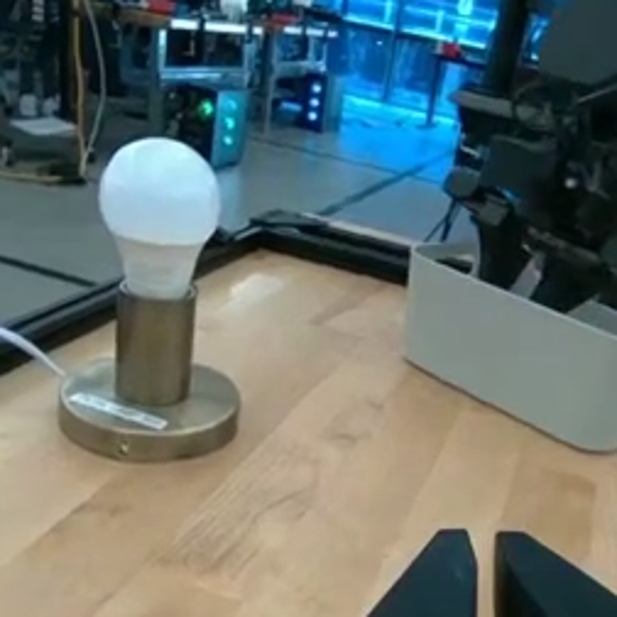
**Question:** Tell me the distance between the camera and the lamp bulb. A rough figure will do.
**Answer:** approximately 38 cm

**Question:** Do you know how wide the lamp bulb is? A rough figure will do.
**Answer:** approximately 5 cm

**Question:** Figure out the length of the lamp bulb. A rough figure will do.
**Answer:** approximately 8 cm

